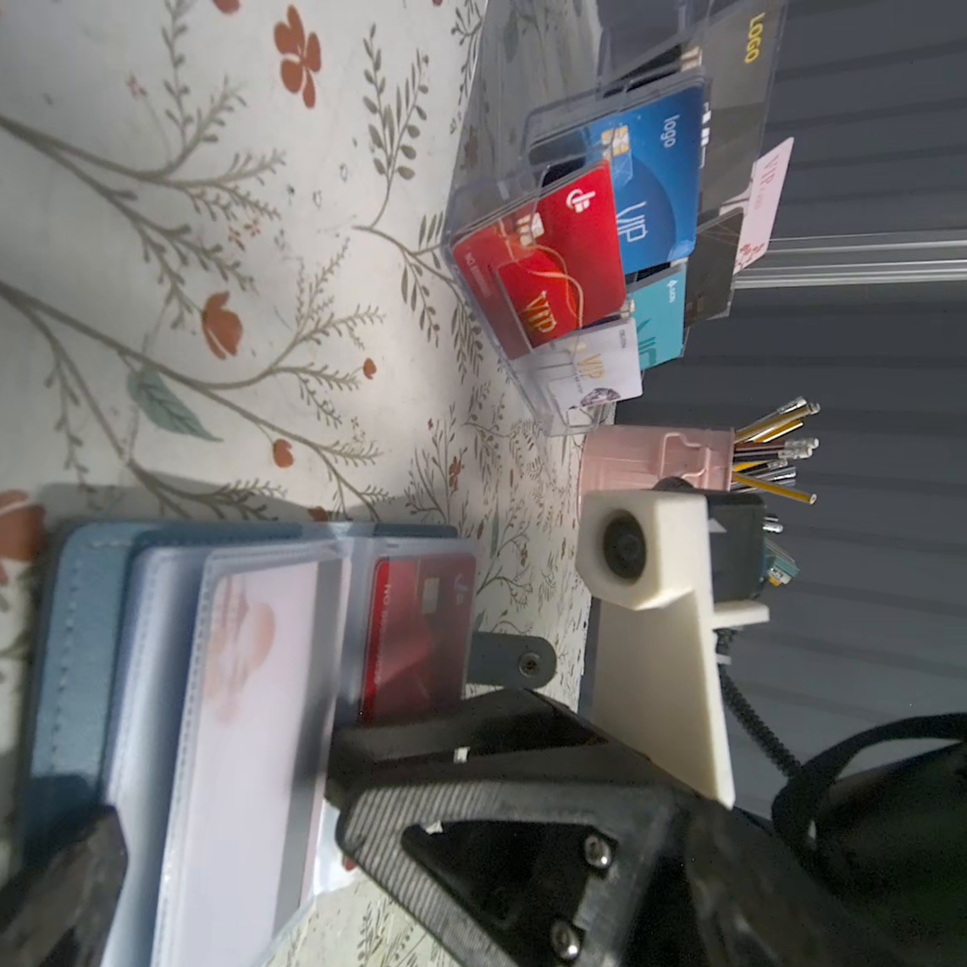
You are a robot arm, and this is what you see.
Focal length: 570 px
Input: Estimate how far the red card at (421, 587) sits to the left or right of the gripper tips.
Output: 0.008 m right
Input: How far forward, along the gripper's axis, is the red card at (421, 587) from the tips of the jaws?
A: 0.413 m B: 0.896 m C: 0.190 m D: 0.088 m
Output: D
